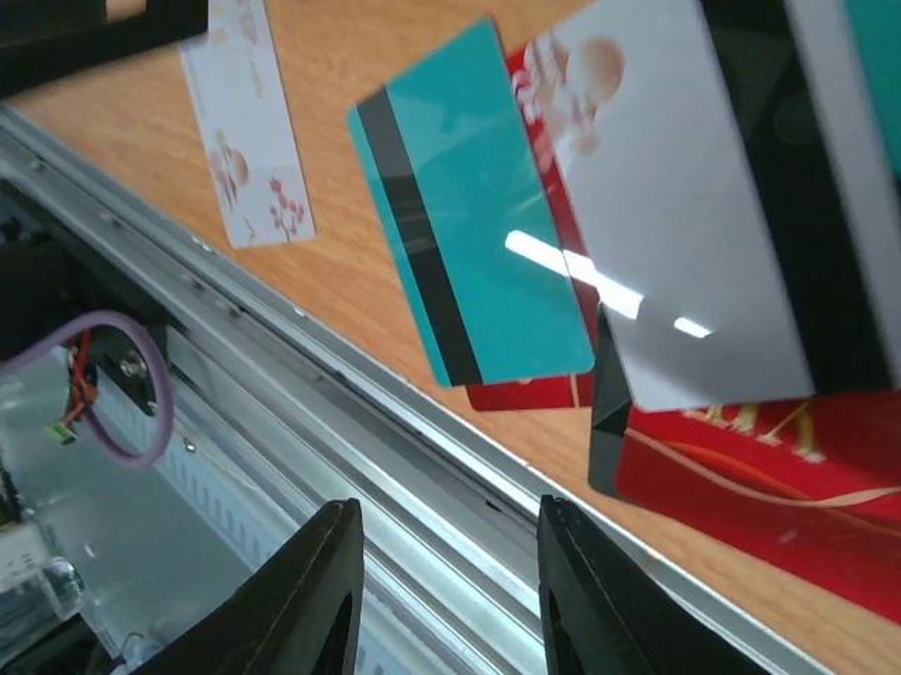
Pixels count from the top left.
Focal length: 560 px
Which way does the white card at pixel (230,66) travel if it's shoved inward, toward the photo's middle, left or right?
Answer: Right.
If you stood in front of the camera facing into its lens, which hand would be on the side of the white card at pixel (230,66): right or left?
Answer: Right.
